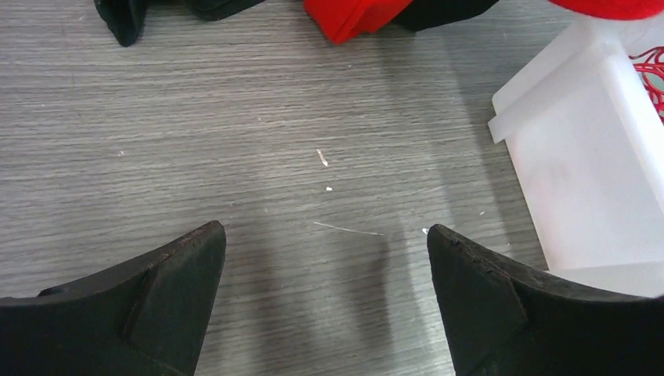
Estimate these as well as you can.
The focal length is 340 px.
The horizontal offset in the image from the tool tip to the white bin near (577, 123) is 11 centimeters to the right.
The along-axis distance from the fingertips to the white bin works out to 3 centimeters.
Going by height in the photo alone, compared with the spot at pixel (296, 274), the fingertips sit higher.
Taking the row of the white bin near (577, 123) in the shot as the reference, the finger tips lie below it.
